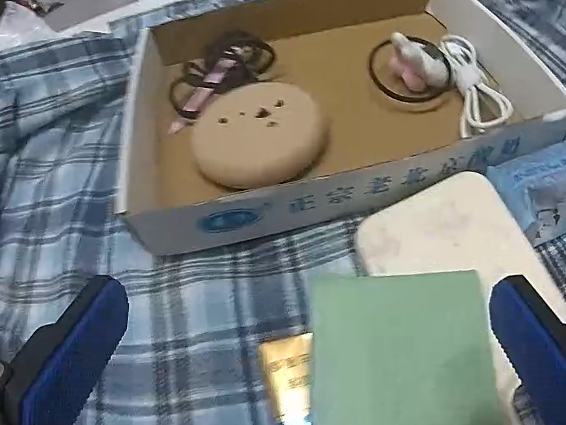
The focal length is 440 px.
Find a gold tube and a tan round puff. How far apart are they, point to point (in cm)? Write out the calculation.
Gold tube: pixel (293, 390), depth ≈ 14.5 cm
Tan round puff: pixel (259, 138), depth ≈ 24.4 cm
Difference across the image ≈ 9.9 cm
Depth difference = 24.4 − 14.5 = 9.9 cm
Distance = √(difference across the image² + depth difference²) = √(9.9² + 9.9²) = 14.0 cm
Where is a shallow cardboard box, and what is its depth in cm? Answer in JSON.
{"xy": [496, 39], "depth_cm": 27.1}
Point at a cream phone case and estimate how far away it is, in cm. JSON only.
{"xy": [442, 234], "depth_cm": 18.9}
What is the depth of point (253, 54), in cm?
30.9
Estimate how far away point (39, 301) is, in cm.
20.2
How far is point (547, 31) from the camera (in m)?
0.325
